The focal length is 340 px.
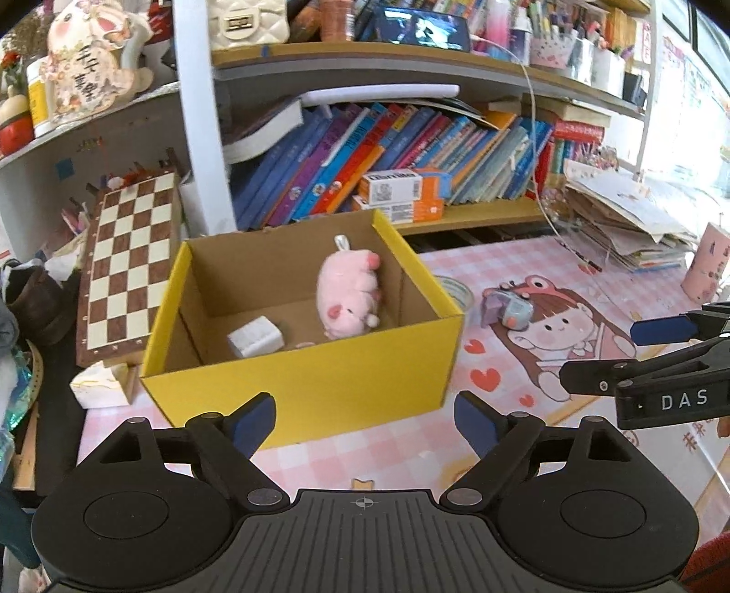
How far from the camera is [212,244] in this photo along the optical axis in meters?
0.362

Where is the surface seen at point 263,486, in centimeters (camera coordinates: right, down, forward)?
(-2.1, 3.6, 6.3)

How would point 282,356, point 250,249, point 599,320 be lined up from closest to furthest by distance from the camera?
point 282,356
point 250,249
point 599,320

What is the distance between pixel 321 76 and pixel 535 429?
694 millimetres

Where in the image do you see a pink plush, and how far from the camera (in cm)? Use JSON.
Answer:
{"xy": [349, 297], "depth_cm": 36.5}

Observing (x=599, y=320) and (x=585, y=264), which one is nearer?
(x=599, y=320)

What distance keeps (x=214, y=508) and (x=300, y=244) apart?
1.205 feet

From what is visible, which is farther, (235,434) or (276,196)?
(276,196)

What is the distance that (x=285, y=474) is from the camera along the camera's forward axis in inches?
10.42

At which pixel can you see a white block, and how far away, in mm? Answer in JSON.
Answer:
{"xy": [256, 337], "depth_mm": 356}

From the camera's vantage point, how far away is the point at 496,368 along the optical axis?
35.5cm

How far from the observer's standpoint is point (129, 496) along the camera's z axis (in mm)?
50

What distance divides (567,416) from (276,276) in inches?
14.73

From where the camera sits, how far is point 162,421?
0.971ft

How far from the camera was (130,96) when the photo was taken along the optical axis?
0.288 meters

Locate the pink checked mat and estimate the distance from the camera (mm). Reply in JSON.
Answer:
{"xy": [393, 452], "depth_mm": 283}

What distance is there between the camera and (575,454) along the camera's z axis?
0.219 feet

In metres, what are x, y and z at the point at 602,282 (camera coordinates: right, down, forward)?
(0.415, -0.057, 0.492)

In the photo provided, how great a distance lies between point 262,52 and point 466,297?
0.389 meters

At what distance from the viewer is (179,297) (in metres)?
0.296
